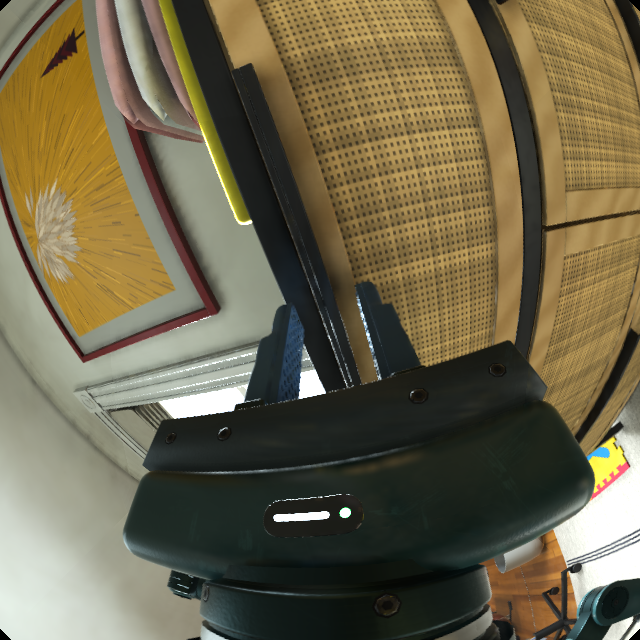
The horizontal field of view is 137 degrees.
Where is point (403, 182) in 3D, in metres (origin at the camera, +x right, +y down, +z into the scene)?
(0.050, -0.082, 0.139)

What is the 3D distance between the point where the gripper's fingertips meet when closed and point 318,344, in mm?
51

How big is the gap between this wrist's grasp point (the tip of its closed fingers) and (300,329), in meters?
0.020

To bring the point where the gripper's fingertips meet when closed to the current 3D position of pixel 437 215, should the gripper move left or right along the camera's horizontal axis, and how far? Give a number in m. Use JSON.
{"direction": "right", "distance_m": 0.070}

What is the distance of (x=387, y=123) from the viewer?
0.396ft

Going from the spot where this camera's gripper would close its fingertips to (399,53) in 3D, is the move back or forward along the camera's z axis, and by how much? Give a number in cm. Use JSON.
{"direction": "back", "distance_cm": 5.8}

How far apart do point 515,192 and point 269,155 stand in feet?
0.521

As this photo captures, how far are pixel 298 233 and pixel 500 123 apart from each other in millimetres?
151

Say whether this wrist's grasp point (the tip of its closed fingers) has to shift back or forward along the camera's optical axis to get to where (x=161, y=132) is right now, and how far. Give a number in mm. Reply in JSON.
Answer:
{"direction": "forward", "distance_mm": 50}

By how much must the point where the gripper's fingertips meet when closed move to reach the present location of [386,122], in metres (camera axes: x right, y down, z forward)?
(0.033, -0.105, -0.032)

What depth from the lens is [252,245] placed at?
594 mm

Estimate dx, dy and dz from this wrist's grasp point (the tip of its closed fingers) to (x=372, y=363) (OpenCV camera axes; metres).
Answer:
(0.037, 0.041, 0.054)

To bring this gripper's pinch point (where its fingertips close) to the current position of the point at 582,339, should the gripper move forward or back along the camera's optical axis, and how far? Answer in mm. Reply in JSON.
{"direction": "forward", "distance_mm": 55}

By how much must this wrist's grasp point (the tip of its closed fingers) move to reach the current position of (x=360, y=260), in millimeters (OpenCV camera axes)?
(21, -31, 14)

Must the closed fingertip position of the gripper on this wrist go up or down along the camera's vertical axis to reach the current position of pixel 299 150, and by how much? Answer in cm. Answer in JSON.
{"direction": "up", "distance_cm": 8.6}

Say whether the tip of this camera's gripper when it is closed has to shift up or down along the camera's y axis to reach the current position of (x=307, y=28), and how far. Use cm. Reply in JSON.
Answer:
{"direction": "up", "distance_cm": 15.9}

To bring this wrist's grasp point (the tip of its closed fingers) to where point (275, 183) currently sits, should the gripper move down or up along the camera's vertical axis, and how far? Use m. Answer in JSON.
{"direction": "up", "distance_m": 0.060}

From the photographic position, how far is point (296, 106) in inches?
4.45

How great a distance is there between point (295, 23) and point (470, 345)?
0.877 ft

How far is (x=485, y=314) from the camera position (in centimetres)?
18.8
